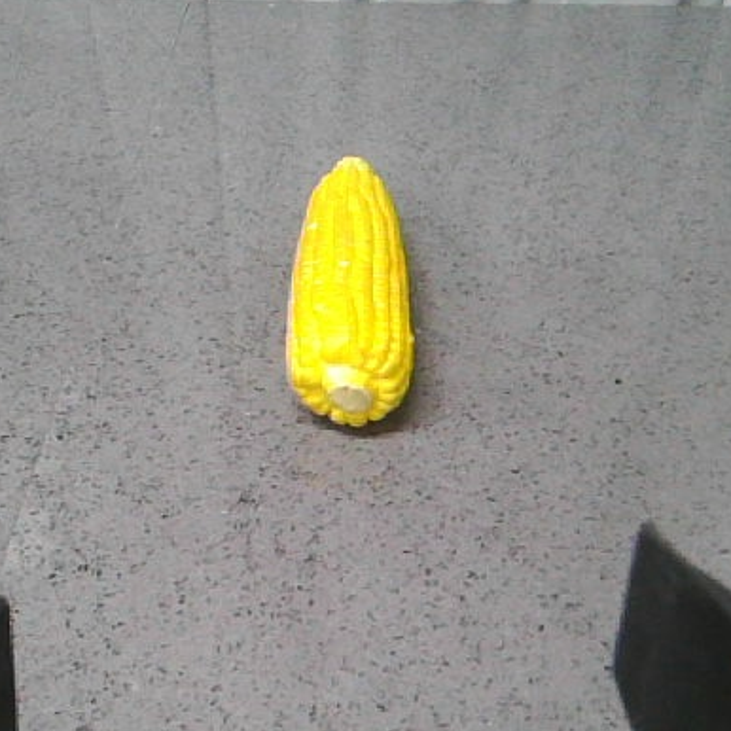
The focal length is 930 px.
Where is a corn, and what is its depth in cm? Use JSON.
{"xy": [349, 345], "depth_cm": 35.3}
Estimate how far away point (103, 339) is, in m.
0.421
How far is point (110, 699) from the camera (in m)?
0.294
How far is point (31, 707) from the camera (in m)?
0.293
